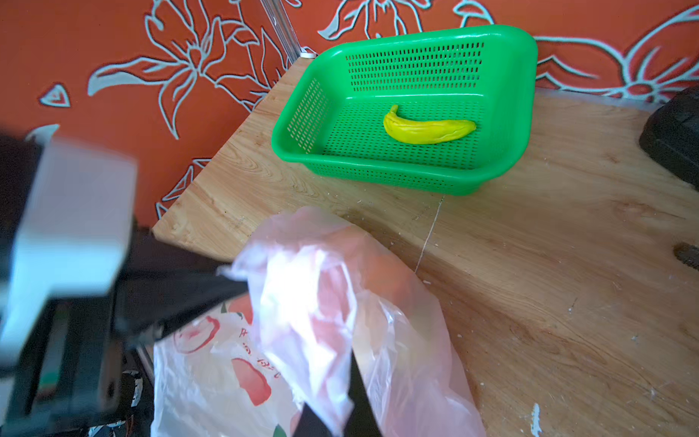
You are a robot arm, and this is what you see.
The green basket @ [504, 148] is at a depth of 13 inches.
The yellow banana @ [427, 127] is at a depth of 16 inches.
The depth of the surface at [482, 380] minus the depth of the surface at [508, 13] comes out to -4 inches.
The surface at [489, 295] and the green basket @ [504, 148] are 7 inches apart.
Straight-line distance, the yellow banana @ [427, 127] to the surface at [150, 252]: 16 inches.
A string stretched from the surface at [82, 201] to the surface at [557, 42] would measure 22 inches.
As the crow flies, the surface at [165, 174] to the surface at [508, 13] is 30 inches.
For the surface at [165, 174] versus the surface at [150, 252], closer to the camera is the surface at [150, 252].
